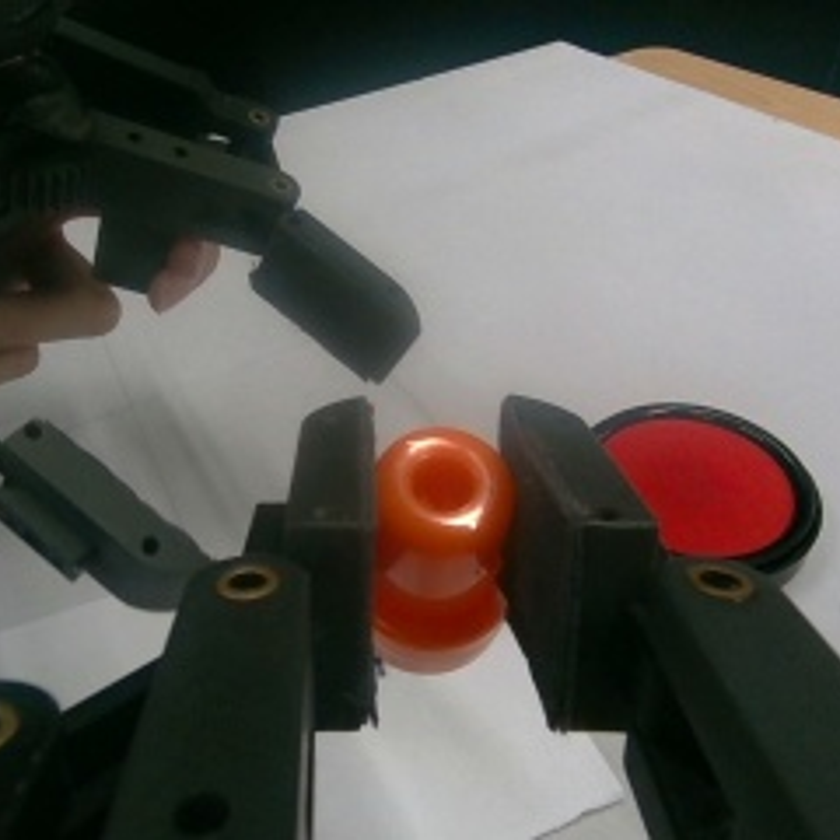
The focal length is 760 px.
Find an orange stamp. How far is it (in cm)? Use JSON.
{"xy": [439, 526], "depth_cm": 9.0}
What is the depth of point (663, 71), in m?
0.55
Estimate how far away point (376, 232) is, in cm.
37.2
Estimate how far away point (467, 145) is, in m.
0.44
